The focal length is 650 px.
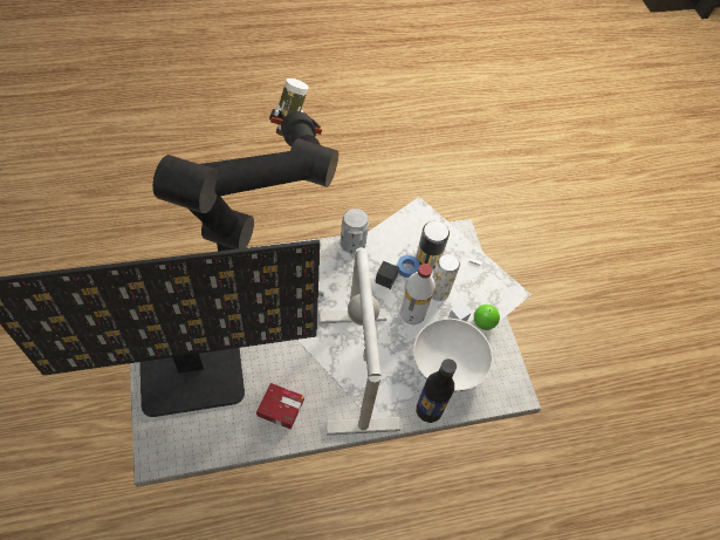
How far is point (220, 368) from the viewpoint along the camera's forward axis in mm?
1434

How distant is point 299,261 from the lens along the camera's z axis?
113.3cm

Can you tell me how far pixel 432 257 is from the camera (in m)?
1.582

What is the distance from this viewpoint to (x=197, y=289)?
1.143m

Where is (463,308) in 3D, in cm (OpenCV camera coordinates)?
(24.6, 9.3, 153.7)

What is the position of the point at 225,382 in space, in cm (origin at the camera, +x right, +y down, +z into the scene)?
(-29.7, 24.8, 141.6)

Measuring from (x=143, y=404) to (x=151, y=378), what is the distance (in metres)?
0.061

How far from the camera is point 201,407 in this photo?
138.1cm

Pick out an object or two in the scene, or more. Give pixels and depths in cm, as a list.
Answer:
- box (280, 405): 137.7 cm
- bowl (457, 347): 151.1 cm
- jar (354, 230): 155.9 cm
- bottle (417, 295): 143.3 cm

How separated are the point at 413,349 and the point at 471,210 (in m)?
1.367

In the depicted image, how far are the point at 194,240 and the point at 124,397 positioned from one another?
2.196ft

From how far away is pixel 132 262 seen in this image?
1.049m

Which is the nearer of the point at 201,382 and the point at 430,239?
the point at 201,382

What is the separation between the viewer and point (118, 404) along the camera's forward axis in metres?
2.123

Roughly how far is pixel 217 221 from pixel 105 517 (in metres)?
1.160

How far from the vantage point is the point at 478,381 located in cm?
143.4
